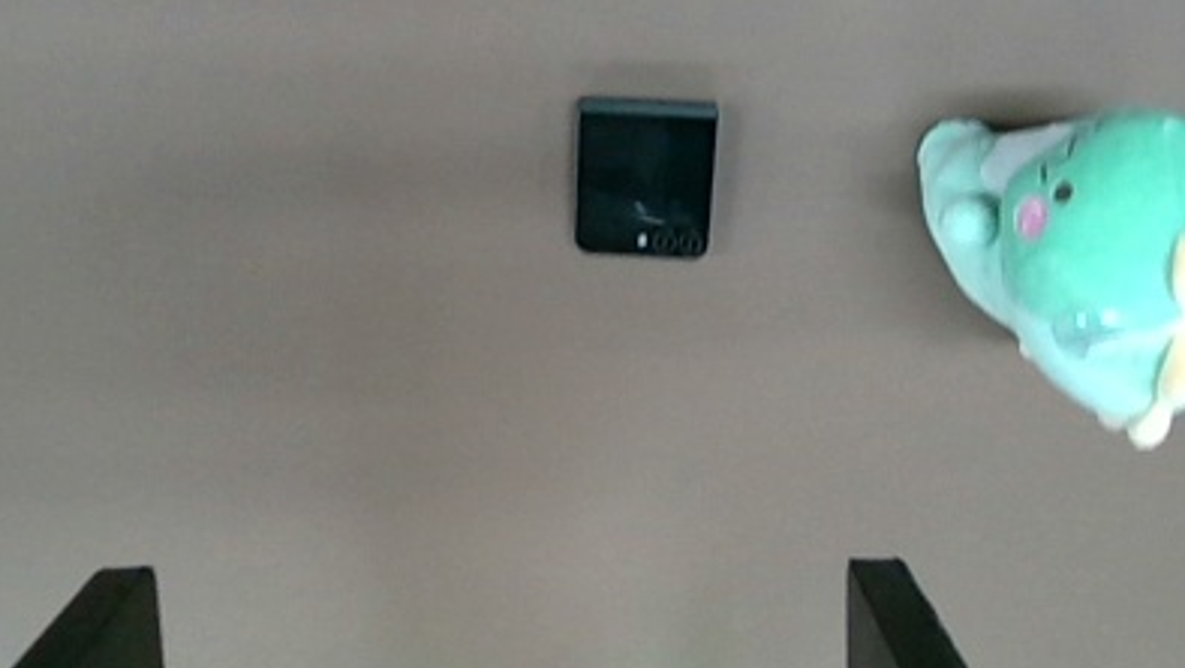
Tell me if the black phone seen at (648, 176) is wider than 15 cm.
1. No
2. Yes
1
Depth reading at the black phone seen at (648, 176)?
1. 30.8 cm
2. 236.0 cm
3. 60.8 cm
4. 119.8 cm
3
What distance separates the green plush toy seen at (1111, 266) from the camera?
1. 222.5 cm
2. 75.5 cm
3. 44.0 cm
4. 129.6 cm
3
